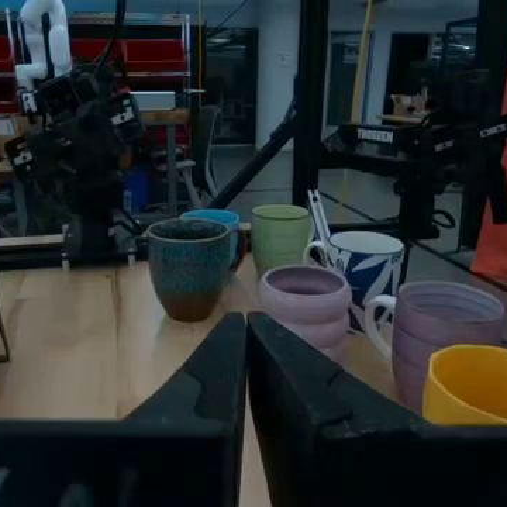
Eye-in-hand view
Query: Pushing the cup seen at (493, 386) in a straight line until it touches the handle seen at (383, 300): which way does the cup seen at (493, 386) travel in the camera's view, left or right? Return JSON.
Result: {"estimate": "left"}
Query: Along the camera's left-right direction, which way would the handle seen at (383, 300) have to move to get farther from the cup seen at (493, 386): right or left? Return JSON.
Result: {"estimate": "left"}
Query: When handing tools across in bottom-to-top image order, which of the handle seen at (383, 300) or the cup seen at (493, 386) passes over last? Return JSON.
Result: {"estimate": "the handle"}
